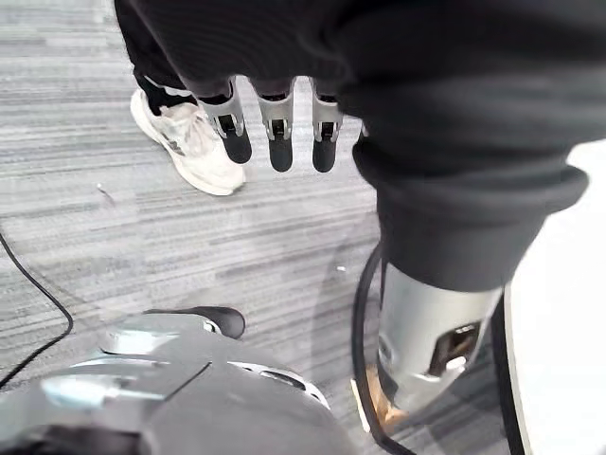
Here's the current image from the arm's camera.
Of point (46, 238) and point (302, 59), which has the smaller depth? Reply in plain English.
Answer:
Of point (46, 238) and point (302, 59), the one in front from the camera's view is point (302, 59).
The shoe — depth (mm)? Reply in plain English.
Answer:
The depth of the shoe is 533 millimetres.
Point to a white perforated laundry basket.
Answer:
I don't see any white perforated laundry basket in this image.
Work out how far point (334, 401) is from point (319, 127). In mm, please. Reply in plain English.
Answer:
A straight line from point (334, 401) to point (319, 127) would be 571 millimetres long.
